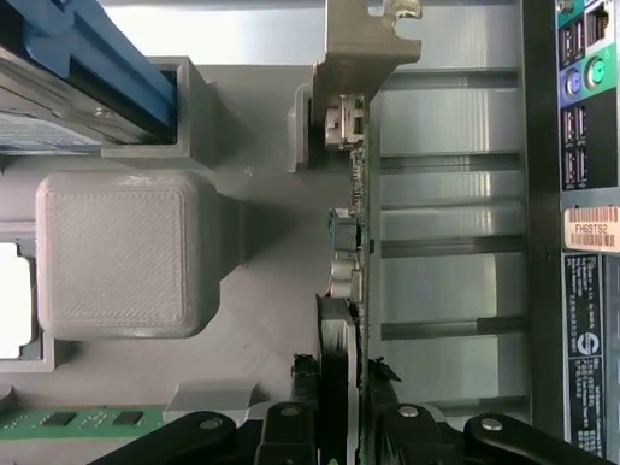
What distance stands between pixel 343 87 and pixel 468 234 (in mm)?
123

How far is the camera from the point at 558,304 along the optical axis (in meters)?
0.213

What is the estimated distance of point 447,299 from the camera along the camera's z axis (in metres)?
0.228

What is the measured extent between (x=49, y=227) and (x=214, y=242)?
2.8 cm

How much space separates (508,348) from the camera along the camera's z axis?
0.749 ft

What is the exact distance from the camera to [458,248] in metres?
0.227

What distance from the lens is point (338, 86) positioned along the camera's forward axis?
0.134 metres

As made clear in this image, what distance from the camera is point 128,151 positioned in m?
0.179

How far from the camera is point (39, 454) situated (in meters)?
0.219

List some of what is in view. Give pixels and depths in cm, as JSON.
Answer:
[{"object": "gpu", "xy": [348, 286], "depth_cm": 15.2}]

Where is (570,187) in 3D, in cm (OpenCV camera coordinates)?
(11.3, -2.0, 20.3)

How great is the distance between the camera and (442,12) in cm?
22.3

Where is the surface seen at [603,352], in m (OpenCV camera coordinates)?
(0.135, 0.055, 0.213)

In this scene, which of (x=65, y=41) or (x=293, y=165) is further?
(x=293, y=165)

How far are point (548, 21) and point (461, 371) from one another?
0.166m

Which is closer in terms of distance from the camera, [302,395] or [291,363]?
[302,395]

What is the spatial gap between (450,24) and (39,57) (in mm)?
190
